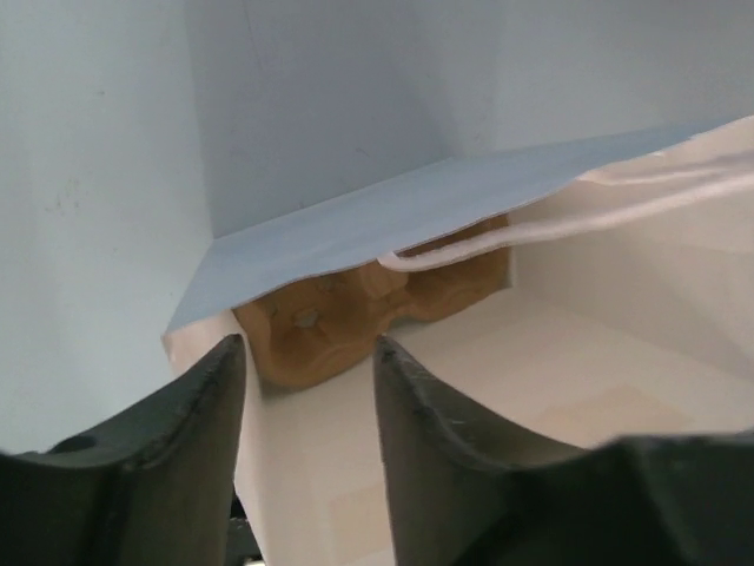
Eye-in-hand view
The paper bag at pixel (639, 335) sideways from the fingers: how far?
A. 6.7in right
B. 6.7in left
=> A.
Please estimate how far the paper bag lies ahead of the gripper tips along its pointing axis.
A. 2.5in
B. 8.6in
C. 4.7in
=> A.
